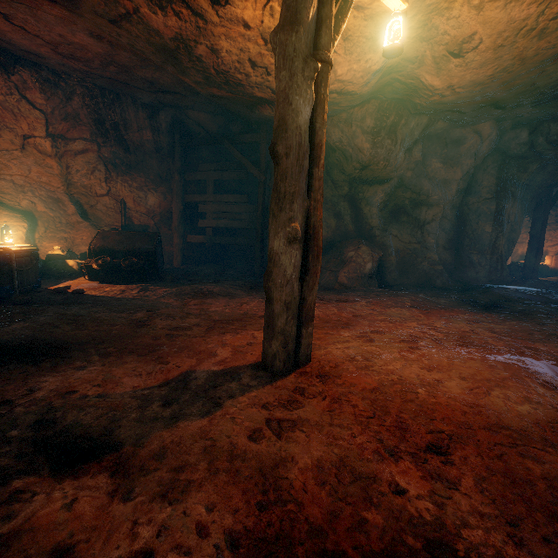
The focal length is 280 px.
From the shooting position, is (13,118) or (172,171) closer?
(13,118)

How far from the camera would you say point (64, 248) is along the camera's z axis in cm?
855

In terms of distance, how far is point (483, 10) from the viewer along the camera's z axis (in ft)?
13.8

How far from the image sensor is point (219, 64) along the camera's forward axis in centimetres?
505

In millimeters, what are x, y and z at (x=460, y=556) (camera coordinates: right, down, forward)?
(792, 1210, 1216)

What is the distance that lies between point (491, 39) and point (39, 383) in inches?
298

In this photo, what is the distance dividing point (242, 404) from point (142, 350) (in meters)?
1.54

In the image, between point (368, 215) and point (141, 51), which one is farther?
point (368, 215)

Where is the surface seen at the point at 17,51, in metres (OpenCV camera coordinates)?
(-6.05, -5.26, 6.46)

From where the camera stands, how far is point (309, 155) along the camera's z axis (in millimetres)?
2623

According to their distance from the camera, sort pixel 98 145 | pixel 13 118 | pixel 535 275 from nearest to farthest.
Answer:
pixel 13 118
pixel 98 145
pixel 535 275

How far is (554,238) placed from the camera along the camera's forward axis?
15609 mm

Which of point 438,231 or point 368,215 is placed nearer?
point 368,215

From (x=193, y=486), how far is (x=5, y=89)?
9977 millimetres

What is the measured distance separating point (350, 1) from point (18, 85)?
8361mm

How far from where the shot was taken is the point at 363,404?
2.28 metres

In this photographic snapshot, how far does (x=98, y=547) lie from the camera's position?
112cm

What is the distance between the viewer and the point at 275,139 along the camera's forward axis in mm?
2439

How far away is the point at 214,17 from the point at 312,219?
3.86 metres

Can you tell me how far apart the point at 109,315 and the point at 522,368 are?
514 centimetres

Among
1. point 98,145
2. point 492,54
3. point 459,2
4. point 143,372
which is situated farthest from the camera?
point 98,145

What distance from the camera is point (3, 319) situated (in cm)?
362

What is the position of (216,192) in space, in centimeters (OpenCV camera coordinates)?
(-235, -327, 1053)
